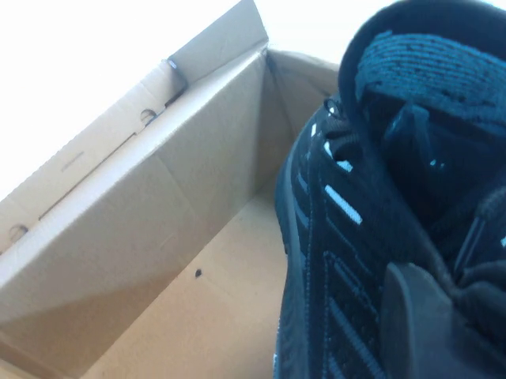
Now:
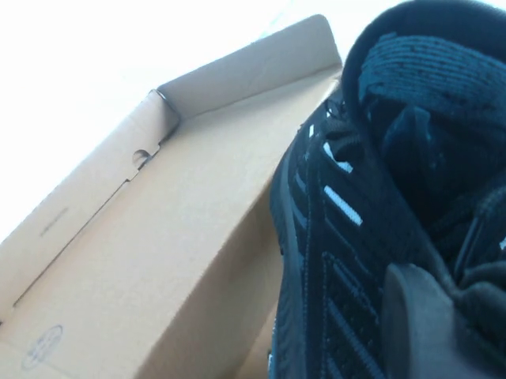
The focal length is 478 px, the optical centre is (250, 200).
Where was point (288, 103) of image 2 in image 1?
[227, 72]
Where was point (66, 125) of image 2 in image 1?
[87, 87]
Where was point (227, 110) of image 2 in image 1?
[207, 77]
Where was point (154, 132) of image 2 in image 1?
[161, 94]
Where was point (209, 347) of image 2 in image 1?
[122, 255]
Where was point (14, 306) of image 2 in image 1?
[39, 220]
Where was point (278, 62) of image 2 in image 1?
[232, 37]
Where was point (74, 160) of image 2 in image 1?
[95, 115]
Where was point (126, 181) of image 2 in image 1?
[134, 134]
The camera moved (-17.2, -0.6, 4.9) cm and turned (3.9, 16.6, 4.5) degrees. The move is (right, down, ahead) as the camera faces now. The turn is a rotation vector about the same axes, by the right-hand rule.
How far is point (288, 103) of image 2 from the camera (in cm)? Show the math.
Same point in image 1: (227, 72)
Lens distortion: small
Corrected for the turn = (227, 72) rotated by (-3.9, -16.6, -4.5) degrees = (74, 108)
Parallax in x = 74 - 288 = -214 px
Pixels from centre = 74 - 250 = -176 px
Depth = (focal length × move right - pixels from centre × move ahead) / parallax = (478 × (-17.2) - (-176) × 4.9) / (-214) = (-8221.6 - (-862.4)) / (-214) = -7359.2 / (-214) = 34.4 cm
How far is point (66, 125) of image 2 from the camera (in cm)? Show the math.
Same point in image 1: (87, 87)
Lens distortion: small
Corrected for the turn = (87, 87) rotated by (-3.9, -16.6, -4.5) degrees = (-95, 127)
Parallax in x = -95 - 66 = -161 px
Pixels from centre = -95 - 250 = -345 px
Depth = (focal length × move right - pixels from centre × move ahead) / parallax = (478 × (-17.2) - (-345) × 4.9) / (-161) = (-8221.6 - (-1690.5)) / (-161) = -6531.1 / (-161) = 40.6 cm
